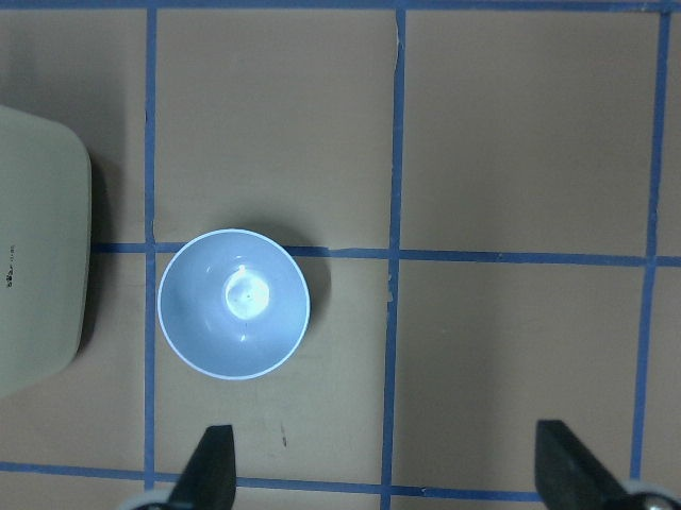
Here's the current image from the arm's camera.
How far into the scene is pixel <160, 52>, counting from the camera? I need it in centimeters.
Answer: 45.7 cm
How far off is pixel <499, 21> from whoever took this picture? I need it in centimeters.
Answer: 43.8 cm
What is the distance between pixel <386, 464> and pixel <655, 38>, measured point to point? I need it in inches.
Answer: 18.2 in
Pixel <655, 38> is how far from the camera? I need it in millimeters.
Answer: 436 mm
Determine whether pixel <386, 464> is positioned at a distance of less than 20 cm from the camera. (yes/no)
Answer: no
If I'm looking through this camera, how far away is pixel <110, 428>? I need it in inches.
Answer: 18.9 in
